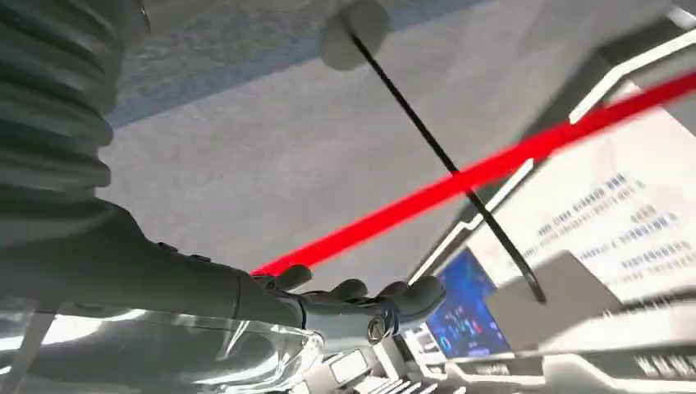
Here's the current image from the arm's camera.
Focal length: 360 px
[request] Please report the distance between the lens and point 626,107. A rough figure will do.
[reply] 69 cm
